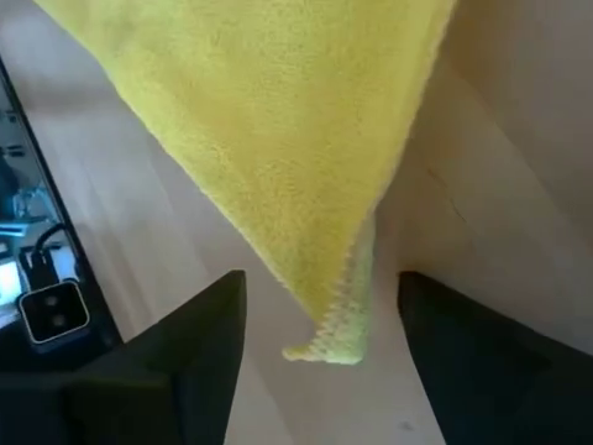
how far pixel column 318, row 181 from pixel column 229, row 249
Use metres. 0.070
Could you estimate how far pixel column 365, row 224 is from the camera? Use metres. 0.107
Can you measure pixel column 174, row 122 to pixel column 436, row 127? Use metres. 0.099
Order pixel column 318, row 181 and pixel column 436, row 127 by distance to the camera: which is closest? pixel column 436, row 127
